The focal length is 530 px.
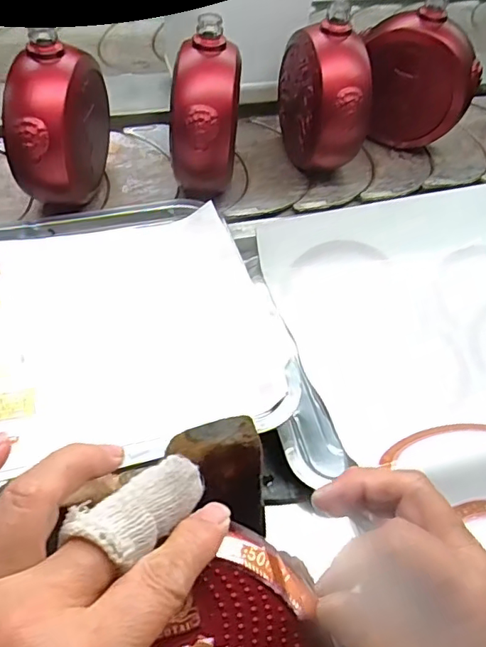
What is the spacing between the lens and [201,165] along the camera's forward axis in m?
0.495

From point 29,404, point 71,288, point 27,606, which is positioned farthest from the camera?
point 71,288

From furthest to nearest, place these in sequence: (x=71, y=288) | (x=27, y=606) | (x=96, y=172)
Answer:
(x=96, y=172)
(x=71, y=288)
(x=27, y=606)

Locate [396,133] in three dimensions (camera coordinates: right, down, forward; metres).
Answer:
(0.180, -0.223, 0.623)

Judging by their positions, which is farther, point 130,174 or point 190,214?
point 130,174

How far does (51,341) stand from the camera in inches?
15.84

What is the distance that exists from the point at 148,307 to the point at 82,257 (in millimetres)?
83

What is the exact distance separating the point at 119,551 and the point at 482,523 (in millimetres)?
290

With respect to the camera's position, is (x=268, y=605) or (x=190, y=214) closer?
(x=268, y=605)

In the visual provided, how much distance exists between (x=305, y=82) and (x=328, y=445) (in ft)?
1.174

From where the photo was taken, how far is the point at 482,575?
0.663 ft

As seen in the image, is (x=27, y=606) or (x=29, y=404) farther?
(x=29, y=404)

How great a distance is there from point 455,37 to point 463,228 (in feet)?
0.658

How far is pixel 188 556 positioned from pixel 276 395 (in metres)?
0.174

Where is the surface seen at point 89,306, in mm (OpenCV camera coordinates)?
(-125, -14, 431)

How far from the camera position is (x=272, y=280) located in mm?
515

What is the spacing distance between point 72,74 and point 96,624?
0.429m

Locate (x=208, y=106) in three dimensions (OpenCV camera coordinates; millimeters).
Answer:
(-30, -192, 469)

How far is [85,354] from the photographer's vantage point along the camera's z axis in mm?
397

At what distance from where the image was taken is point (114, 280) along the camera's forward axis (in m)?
0.449

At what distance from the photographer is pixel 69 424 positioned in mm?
354

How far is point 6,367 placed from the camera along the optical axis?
381mm

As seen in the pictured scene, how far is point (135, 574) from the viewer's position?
0.180 metres
